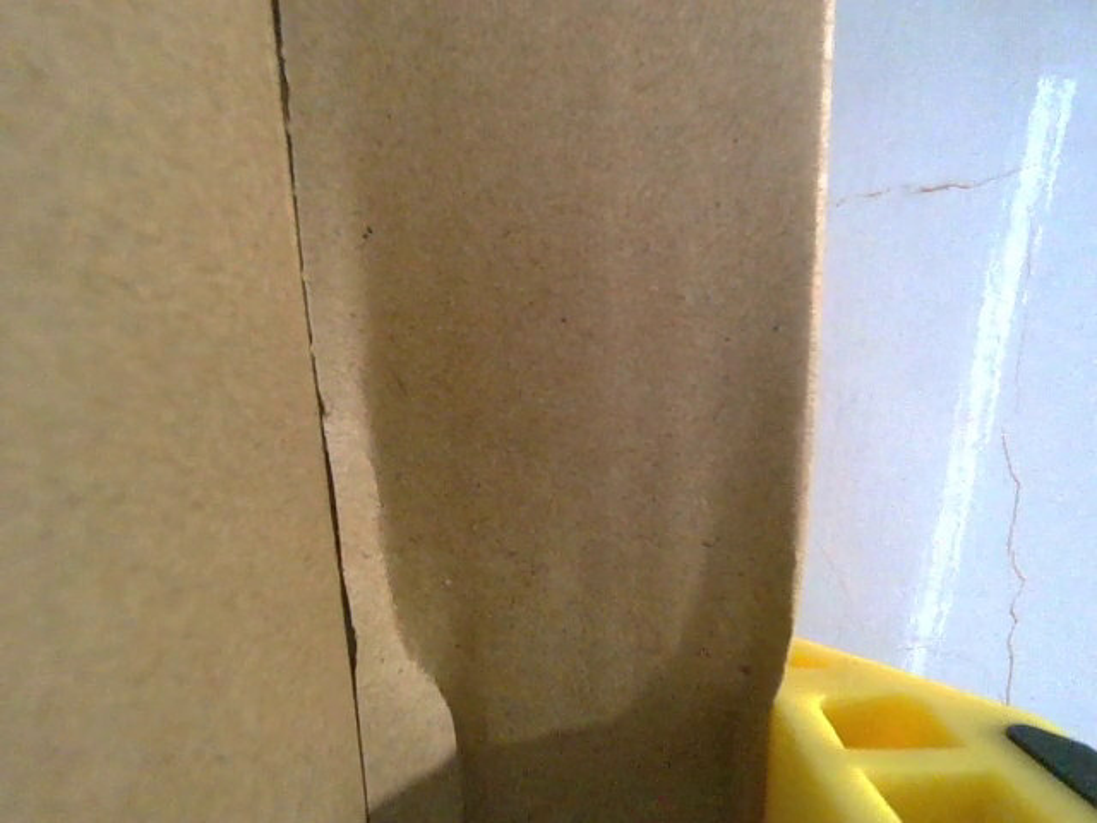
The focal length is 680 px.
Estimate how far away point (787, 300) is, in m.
0.061
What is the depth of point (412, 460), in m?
0.063
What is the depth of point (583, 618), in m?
0.068
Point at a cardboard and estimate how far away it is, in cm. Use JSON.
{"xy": [557, 201], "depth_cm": 5.8}
